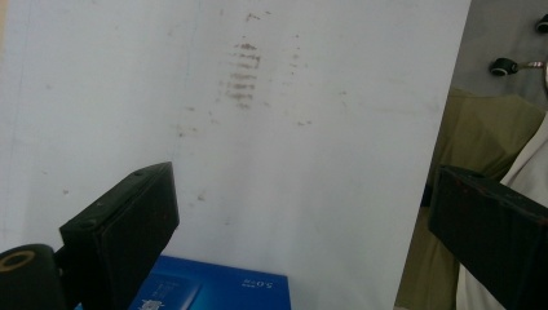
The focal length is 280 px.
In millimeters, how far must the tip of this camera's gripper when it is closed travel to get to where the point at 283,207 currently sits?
225

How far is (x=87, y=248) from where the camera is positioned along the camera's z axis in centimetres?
5.9

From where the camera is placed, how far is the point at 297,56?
1.043 feet

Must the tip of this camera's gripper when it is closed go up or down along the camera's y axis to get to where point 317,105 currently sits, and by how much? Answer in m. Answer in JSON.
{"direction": "up", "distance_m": 0.065}

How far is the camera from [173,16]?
311 millimetres

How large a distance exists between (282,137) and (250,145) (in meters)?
0.038

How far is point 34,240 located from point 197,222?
19.0cm

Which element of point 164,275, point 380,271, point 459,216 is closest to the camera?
point 459,216

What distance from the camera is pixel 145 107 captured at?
317mm

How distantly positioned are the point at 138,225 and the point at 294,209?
270 millimetres

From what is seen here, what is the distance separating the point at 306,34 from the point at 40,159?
1.100ft

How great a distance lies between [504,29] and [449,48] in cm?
103.4

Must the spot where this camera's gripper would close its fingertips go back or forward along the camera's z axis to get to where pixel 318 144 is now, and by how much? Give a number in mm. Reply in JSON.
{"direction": "forward", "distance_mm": 214}

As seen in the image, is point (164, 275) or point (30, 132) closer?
point (164, 275)

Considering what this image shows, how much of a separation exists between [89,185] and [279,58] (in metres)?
0.262

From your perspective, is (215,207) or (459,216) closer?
(459,216)

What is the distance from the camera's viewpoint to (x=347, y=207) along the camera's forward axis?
335mm

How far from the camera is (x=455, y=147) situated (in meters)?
0.458

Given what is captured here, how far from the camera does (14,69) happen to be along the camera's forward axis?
1.015 feet

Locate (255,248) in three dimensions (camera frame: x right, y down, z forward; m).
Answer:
(-0.022, 0.111, 0.334)

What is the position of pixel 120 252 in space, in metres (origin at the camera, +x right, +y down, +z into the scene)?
(-0.036, 0.023, 0.065)

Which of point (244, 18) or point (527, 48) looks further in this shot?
point (527, 48)

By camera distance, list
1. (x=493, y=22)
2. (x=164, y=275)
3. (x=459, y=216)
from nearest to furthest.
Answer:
(x=459, y=216)
(x=164, y=275)
(x=493, y=22)

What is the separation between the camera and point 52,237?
32.5 cm

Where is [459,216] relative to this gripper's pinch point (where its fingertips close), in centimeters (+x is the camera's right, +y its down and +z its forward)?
(4.4, 1.0, -3.3)

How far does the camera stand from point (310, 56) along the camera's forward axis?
319 mm

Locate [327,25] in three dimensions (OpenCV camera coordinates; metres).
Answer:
(0.061, -0.148, 0.317)
